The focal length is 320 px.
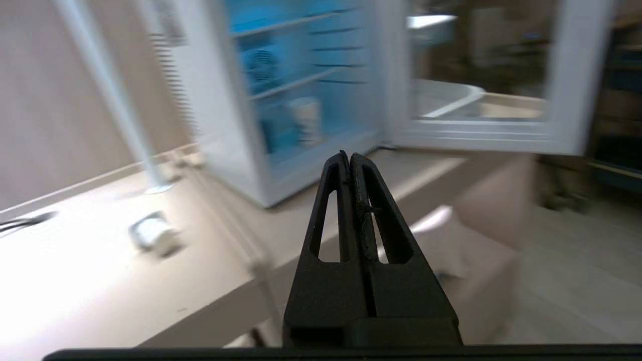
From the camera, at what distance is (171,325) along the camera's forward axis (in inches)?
17.60

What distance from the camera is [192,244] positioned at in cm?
60.7

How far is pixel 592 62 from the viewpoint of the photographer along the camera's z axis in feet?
1.743

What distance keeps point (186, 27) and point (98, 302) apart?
1.528 feet

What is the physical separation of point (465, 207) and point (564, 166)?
111.8 cm

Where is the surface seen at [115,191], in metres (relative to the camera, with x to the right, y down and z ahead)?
(-0.560, 0.024, 0.888)

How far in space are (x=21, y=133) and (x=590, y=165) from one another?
2.423 meters

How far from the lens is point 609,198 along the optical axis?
1.870 m

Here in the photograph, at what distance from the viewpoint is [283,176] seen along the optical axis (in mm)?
670

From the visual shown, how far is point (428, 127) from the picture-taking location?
0.734 metres

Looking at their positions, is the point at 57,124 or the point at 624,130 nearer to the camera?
the point at 57,124

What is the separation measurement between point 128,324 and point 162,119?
70.4 cm

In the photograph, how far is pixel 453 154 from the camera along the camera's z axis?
2.467ft

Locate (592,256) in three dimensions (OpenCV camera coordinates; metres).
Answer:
(1.288, 0.351, 1.542)

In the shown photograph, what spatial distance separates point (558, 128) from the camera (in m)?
0.598

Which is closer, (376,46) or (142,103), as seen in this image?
(376,46)

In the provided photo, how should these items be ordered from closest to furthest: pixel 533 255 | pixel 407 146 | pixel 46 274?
pixel 46 274 < pixel 407 146 < pixel 533 255

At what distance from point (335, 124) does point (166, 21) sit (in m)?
0.448

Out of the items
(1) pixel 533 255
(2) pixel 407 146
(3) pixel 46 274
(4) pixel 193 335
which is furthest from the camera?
(1) pixel 533 255

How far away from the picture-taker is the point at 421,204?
679 mm

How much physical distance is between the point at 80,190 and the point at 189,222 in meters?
0.476

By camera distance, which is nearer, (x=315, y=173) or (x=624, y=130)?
(x=315, y=173)

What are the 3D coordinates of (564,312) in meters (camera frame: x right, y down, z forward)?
(0.992, 0.528, 1.324)
